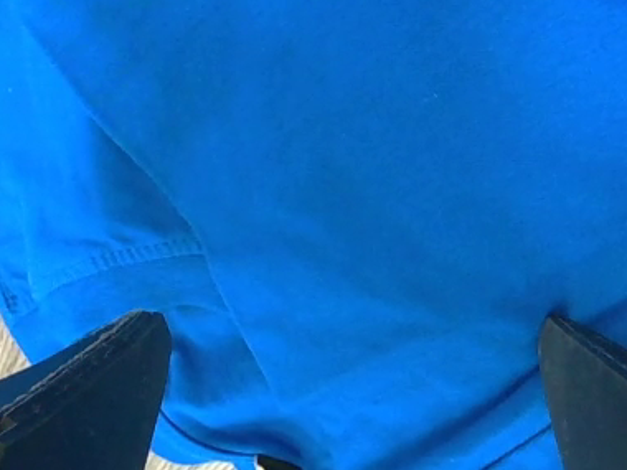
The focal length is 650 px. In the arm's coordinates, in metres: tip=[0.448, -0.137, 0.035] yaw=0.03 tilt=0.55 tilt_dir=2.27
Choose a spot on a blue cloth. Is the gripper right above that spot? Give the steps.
Blue cloth: at (357, 112)
Where the gripper would land: (369, 306)
Offset right in the image ≈ -0.003 m
Offset up in the image ≈ 0.047 m
Image right, in the arm's axes = (cos(yaw), sin(yaw)) = (cos(0.03), sin(0.03)) = (1.000, 0.030)
Image up, in the arm's axes = (-sin(yaw), cos(yaw)) = (-0.030, 1.000)
Move = offset right × image right + offset up × image up = -0.003 × (1.000, 0.030) + 0.047 × (-0.030, 1.000) = (-0.004, 0.047) m
Target = tip + move = (0.448, -0.137) + (-0.004, 0.047) = (0.444, -0.090) m
Length of the move = √((-0.004)² + 0.047²) = 0.047 m
Lined up (within 0.02 m)? 0.047 ≥ 0.02, so no
